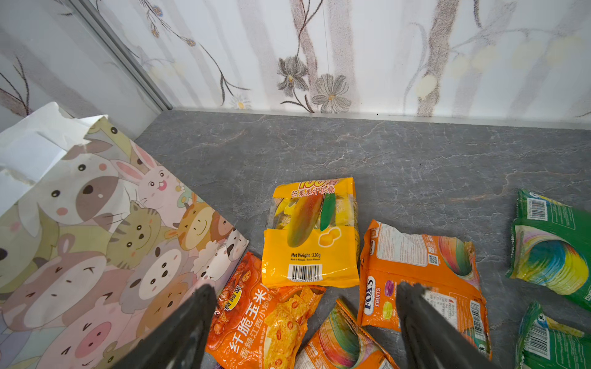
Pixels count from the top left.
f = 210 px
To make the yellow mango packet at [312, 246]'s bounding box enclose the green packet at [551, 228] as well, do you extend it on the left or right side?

right

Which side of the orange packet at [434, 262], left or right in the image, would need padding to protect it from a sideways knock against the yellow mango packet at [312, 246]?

left

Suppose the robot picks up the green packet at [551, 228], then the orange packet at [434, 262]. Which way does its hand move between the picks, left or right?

left

